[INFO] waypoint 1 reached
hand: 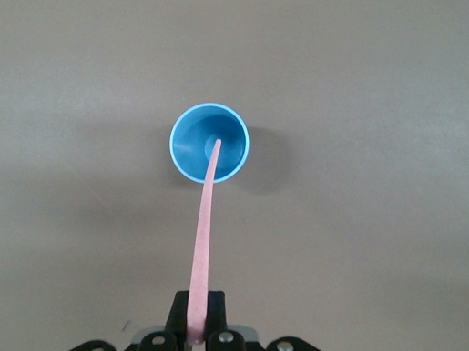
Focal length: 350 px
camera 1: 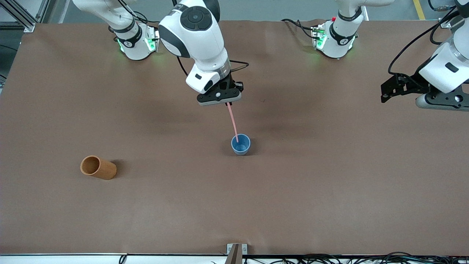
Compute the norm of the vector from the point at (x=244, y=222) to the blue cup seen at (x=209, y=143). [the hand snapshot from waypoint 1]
I get 0.11 m.
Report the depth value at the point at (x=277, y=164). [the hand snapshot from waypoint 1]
Approximately 0.43 m.
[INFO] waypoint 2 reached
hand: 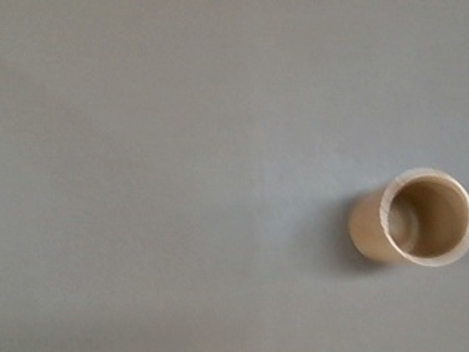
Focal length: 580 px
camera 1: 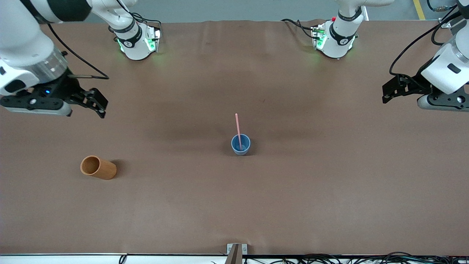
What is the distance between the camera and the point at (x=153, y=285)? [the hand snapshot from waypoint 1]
Looks like 0.45 m.
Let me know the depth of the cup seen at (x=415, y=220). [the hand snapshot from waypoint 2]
0.58 m from the camera.
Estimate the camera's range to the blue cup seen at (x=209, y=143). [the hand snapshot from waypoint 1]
0.42 m.
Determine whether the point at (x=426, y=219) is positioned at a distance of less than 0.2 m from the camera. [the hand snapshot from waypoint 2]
Nope
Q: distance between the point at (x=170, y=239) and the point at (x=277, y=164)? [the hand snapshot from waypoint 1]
approx 0.16 m
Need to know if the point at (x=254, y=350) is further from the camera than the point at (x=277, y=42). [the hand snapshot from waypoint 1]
Nope
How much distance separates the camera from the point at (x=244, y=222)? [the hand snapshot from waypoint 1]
I'd estimate 0.44 m.
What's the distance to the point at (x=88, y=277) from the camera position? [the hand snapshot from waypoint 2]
It's about 0.59 m away.
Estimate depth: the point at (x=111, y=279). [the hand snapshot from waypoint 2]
0.59 m.
